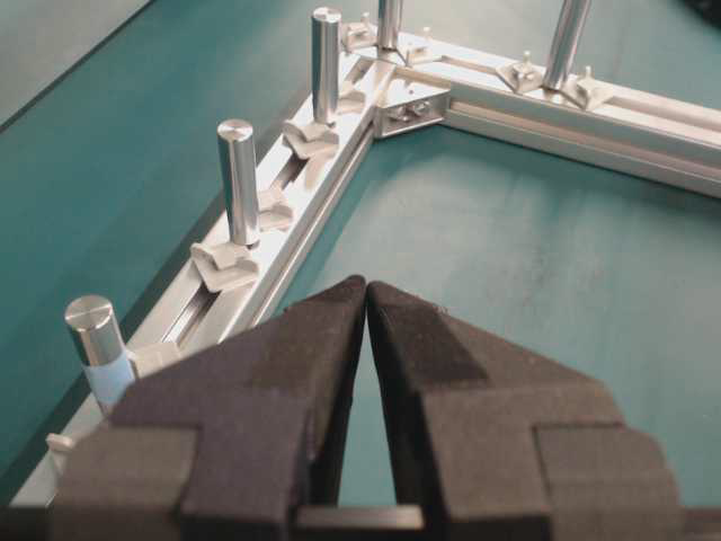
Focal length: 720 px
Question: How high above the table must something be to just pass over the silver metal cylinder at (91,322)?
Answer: roughly 3.1 inches

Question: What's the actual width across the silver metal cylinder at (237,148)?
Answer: roughly 0.4 inches

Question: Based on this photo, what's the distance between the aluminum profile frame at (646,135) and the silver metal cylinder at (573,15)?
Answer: roughly 2.7 inches

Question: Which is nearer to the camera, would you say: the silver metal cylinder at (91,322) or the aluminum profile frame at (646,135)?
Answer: the silver metal cylinder

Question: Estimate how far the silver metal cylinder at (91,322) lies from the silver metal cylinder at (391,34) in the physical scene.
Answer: roughly 9.1 inches

